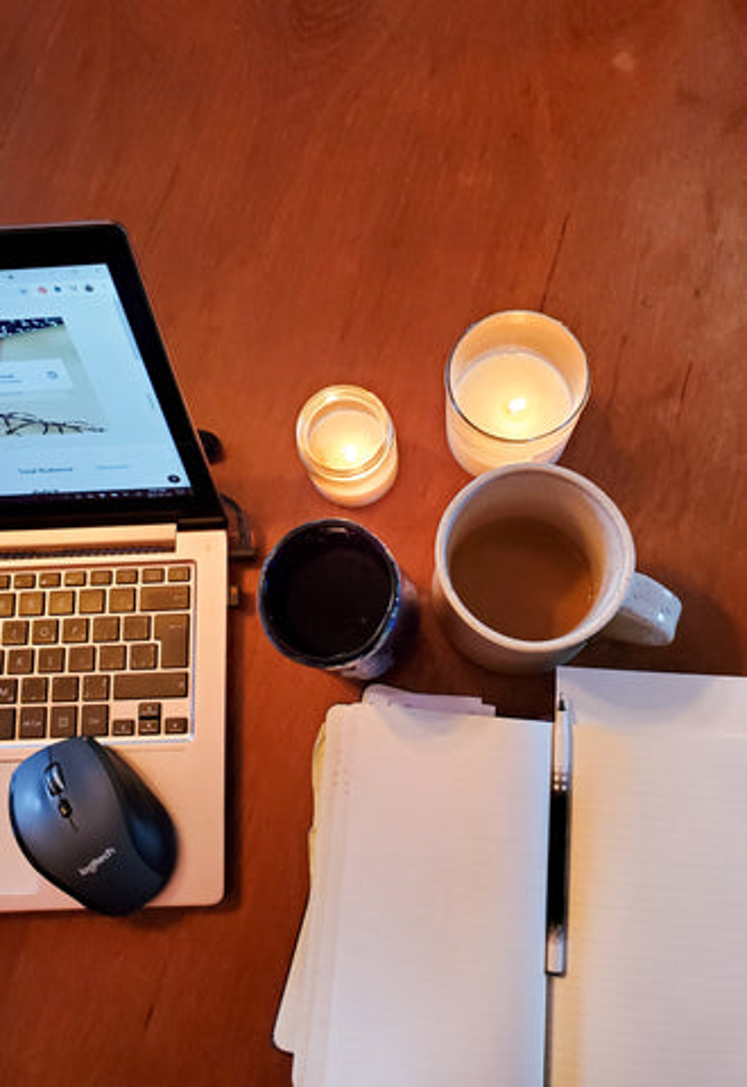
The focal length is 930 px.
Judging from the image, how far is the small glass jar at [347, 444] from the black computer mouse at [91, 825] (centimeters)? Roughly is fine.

25 centimeters

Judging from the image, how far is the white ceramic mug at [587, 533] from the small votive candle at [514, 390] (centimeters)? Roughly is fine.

11 centimeters

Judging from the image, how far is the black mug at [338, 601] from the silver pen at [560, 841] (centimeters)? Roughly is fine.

16 centimeters

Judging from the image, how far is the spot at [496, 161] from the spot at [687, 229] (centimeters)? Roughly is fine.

13 centimeters

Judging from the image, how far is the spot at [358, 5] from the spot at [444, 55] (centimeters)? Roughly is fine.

7 centimeters

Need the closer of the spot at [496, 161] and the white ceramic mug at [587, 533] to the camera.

the white ceramic mug at [587, 533]

